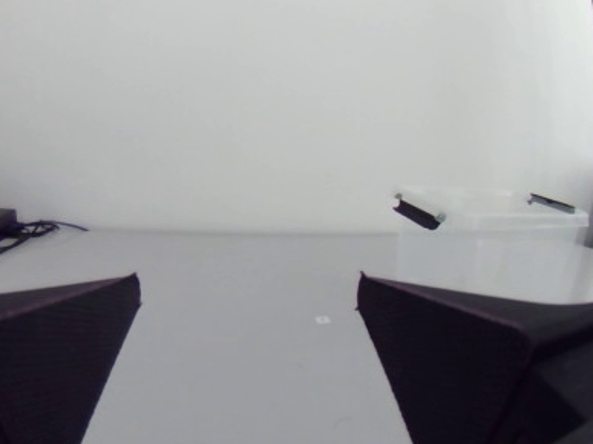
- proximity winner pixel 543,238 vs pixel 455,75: pixel 543,238
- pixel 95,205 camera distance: 718 mm
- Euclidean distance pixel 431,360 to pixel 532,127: 1164 mm
